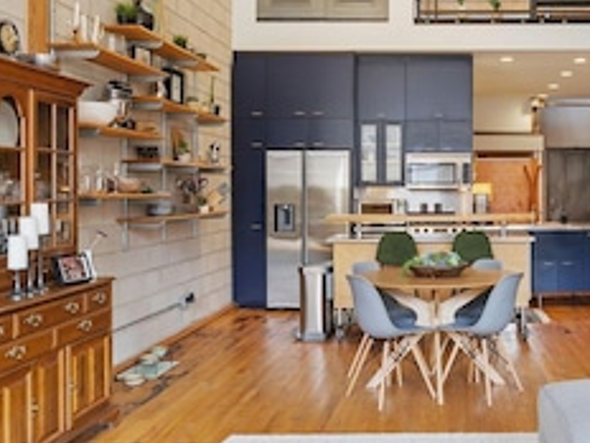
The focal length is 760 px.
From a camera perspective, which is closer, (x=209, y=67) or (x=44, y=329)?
(x=44, y=329)

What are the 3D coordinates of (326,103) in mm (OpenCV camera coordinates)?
(399, -1298, 8421)

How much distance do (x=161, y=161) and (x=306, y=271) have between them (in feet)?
4.89

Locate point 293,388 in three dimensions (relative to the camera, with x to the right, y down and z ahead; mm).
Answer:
(30, 1087, 5080)

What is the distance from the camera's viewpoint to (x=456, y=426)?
405cm

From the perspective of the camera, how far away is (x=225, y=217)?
8.35m

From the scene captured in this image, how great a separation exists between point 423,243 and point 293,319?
1619 millimetres

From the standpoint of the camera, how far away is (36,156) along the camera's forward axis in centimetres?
400

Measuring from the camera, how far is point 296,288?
835 cm

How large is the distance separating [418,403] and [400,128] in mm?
4427

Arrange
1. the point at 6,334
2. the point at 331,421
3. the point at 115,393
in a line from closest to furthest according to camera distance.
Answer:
the point at 6,334 < the point at 331,421 < the point at 115,393

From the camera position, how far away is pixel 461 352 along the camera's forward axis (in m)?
5.78

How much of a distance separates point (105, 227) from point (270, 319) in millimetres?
2624

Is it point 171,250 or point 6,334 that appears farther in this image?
point 171,250

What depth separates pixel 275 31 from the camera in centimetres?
846

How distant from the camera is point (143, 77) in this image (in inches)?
244

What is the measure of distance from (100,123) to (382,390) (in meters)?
2.45

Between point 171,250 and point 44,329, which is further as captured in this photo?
point 171,250

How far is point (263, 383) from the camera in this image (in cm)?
525

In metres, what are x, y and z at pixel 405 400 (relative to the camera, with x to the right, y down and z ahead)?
(0.70, 1.10, 4.61)

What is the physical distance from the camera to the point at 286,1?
8.53m

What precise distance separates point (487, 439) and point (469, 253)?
2.16 meters

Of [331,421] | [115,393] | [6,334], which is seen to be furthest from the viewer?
[115,393]
